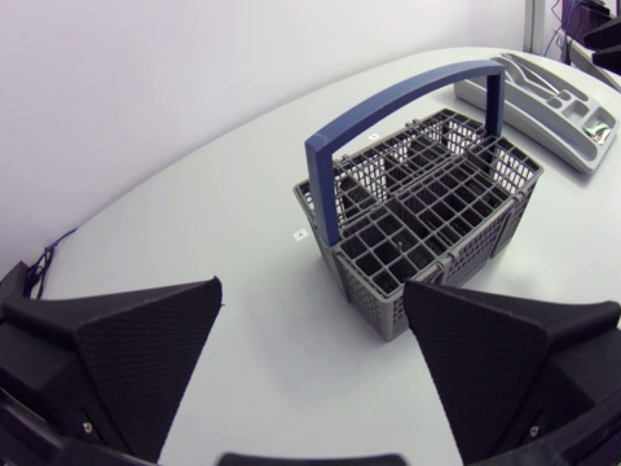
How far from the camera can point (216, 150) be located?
0.595 metres

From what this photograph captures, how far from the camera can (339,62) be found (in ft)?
2.150

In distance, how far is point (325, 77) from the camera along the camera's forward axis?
666mm

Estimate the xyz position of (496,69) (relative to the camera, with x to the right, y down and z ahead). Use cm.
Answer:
(16.1, -13.7, 18.5)

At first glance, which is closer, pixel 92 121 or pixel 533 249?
pixel 533 249

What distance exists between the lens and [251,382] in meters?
0.289

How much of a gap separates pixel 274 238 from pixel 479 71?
322 mm

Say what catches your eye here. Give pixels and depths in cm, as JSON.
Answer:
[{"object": "basket", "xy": [419, 212], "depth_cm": 23.1}, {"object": "organizer", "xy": [551, 105], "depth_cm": 40.7}]

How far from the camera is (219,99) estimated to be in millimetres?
579

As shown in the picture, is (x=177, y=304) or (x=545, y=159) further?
(x=545, y=159)

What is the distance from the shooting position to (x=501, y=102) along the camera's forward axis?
215 mm

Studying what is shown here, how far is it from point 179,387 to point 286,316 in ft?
0.862

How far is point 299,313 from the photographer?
0.329 m

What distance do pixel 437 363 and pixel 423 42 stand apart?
0.945m

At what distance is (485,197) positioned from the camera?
221 mm

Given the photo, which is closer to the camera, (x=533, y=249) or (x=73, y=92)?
(x=533, y=249)

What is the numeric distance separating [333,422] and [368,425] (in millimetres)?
34

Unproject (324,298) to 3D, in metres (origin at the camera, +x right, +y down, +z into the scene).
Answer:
(0.016, 0.076, 0.335)
